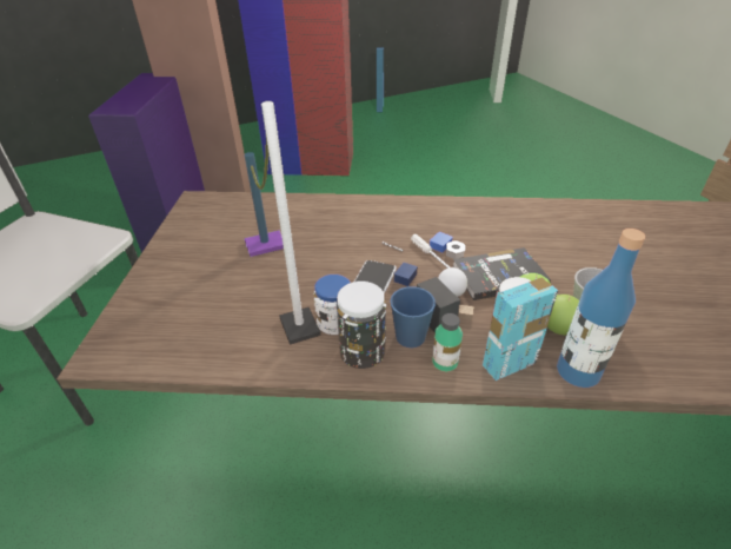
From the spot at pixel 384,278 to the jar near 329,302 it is 21.0 cm.
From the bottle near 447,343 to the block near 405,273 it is 26.3 cm.
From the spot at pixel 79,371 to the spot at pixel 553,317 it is 88.7 cm.
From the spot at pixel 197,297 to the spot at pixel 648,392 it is 89.3 cm.
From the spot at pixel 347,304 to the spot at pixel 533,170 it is 227.1 cm.
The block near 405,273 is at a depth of 107.8 cm.
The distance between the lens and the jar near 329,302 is 91.5 cm.
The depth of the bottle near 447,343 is 85.0 cm.
